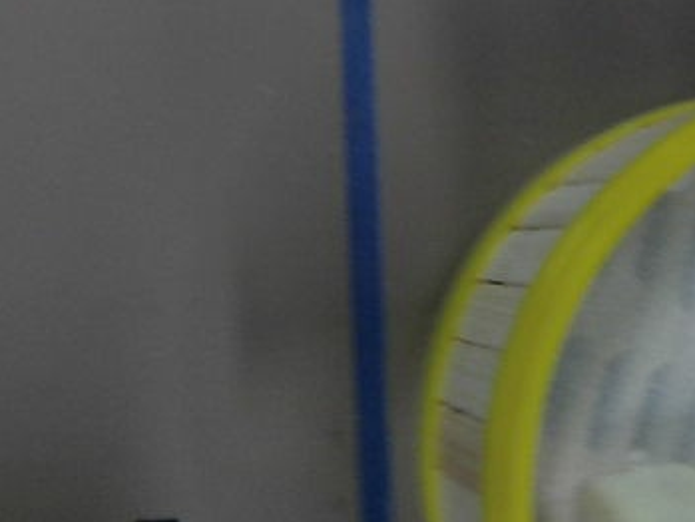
The surface at (x=325, y=515) is at a depth of 27cm.
In this image, the depth of the surface at (x=303, y=287) is roughly 27cm.
Straight-line distance, the surface at (x=536, y=164) to the surface at (x=192, y=240): 11cm.
The vector from the surface at (x=463, y=401) to the surface at (x=303, y=287) has a length of 6cm.
Between the surface at (x=644, y=419) and the surface at (x=546, y=182), the distance is 8cm.
